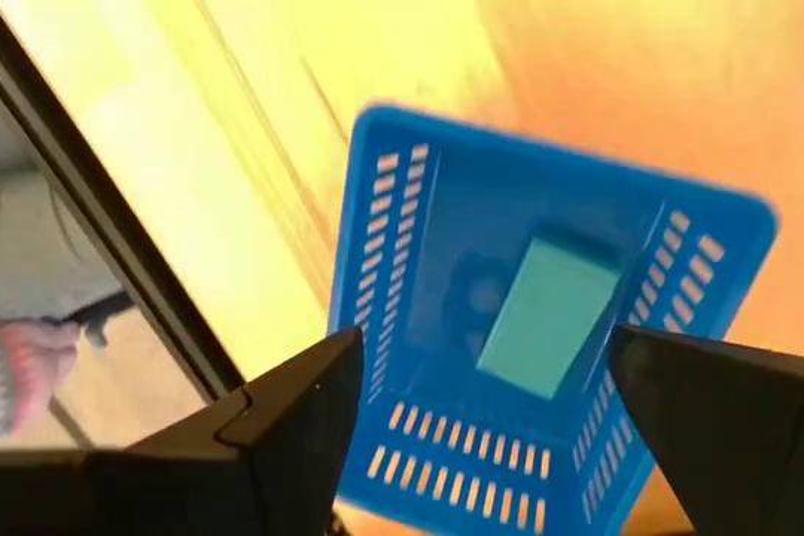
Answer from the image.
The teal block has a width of 33 mm.
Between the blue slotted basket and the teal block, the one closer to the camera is the teal block.
